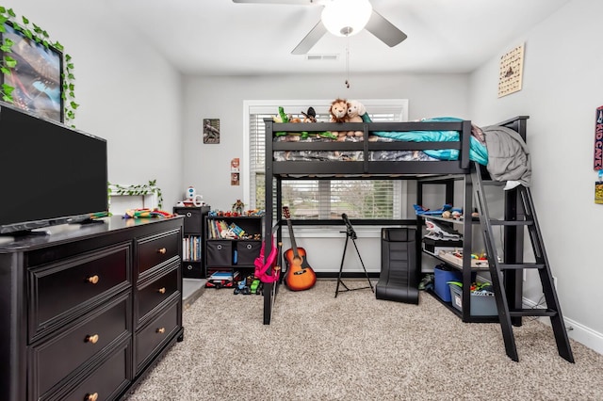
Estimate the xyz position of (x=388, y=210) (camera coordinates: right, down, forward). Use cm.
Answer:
(109, 12, 353)

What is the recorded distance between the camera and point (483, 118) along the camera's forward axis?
10.1 feet

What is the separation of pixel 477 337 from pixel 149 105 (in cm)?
339

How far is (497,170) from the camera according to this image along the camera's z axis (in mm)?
2162

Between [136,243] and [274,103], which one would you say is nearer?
[136,243]

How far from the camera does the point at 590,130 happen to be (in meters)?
1.93

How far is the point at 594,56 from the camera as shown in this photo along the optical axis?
1907mm

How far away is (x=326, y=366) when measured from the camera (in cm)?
169

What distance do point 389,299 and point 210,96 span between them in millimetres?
3054

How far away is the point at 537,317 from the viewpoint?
7.71 ft

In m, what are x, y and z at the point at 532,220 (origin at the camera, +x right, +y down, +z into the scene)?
(1.70, 0.15, 2.08)

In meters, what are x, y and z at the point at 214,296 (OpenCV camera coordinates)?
(-0.87, 0.97, 2.82)

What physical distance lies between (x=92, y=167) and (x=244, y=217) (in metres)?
1.69

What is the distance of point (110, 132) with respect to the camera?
7.16 feet

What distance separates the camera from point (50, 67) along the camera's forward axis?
1651 millimetres

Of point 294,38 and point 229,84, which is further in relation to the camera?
point 229,84

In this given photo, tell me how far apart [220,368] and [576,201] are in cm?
265

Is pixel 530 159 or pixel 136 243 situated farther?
pixel 530 159

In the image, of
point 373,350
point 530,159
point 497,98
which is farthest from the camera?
point 497,98

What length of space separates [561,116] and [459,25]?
42.8 inches

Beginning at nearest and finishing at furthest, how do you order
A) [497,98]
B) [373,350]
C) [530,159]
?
1. [373,350]
2. [530,159]
3. [497,98]

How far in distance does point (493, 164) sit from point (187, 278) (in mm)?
3134

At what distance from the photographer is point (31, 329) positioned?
91cm
